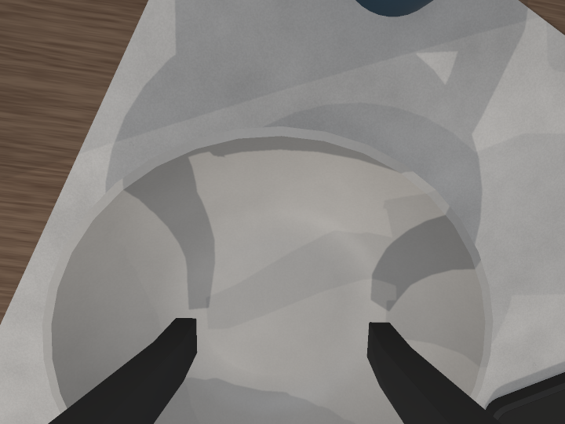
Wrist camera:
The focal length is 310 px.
[INFO] pixel x=315, y=192–the bowl at x=268, y=279 distance: 47 millimeters.
[INFO] camera range to the bowl at x=268, y=279: 145 millimeters.
[INFO] pixel x=240, y=23 or pixel x=265, y=335 in front: Pixel x=240, y=23.
[INFO] pixel x=353, y=257 depth (from camera): 144 millimeters.
[INFO] pixel x=373, y=385 depth from viewpoint: 149 millimeters.
